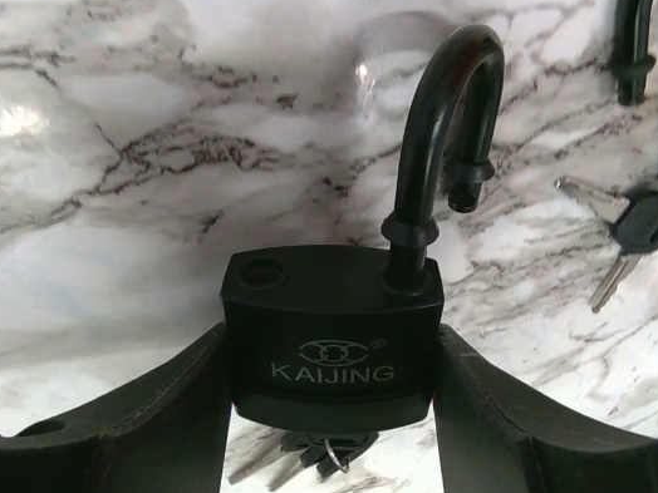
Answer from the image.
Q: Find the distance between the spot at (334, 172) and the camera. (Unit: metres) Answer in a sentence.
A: Looking through the camera, the spot at (334, 172) is about 0.128 metres away.
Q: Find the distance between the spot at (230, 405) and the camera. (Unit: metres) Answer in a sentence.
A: Looking through the camera, the spot at (230, 405) is about 0.129 metres away.
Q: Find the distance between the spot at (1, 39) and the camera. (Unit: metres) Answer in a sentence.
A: Looking through the camera, the spot at (1, 39) is about 0.093 metres away.
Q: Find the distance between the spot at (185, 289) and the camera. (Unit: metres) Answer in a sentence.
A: Looking through the camera, the spot at (185, 289) is about 0.137 metres away.
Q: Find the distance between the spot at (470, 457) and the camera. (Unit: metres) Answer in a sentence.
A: Looking through the camera, the spot at (470, 457) is about 0.087 metres away.
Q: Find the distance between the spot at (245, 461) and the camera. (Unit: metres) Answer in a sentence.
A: Looking through the camera, the spot at (245, 461) is about 0.199 metres away.
